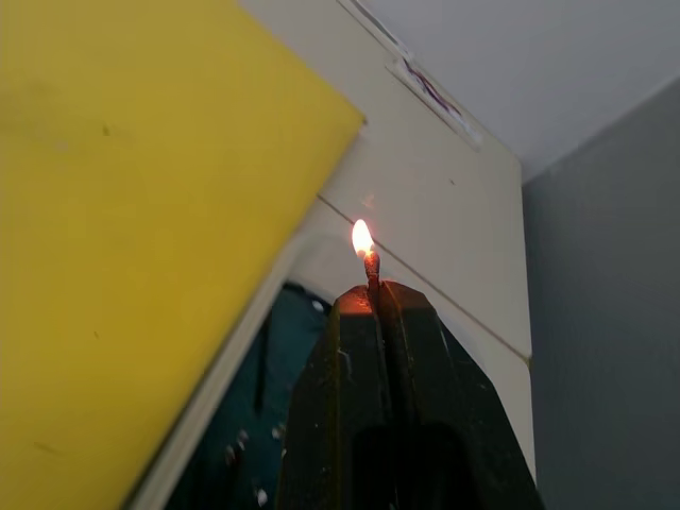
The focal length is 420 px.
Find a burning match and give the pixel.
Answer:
[370,269]

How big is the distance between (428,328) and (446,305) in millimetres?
335

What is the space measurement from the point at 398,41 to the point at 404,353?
67.2 centimetres

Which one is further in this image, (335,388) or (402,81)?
(402,81)

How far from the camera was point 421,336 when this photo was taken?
7.2 centimetres

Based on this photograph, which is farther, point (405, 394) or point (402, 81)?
point (402, 81)

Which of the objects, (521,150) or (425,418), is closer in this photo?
(425,418)

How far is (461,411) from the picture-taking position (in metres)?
0.062

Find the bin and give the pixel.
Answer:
[255,424]

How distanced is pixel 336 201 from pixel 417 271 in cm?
10.2

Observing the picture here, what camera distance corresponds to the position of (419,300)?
0.267ft

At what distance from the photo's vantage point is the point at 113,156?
0.239m

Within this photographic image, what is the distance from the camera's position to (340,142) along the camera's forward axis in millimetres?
402

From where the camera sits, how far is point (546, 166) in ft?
2.274

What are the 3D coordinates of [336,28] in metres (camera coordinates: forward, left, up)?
(0.561, 0.005, 0.305)

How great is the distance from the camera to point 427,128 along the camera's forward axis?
1.867 feet

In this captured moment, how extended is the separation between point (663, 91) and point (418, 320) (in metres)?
0.708

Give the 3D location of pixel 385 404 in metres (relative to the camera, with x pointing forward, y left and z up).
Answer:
(0.062, -0.007, -0.023)

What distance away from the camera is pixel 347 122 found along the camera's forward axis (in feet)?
1.409
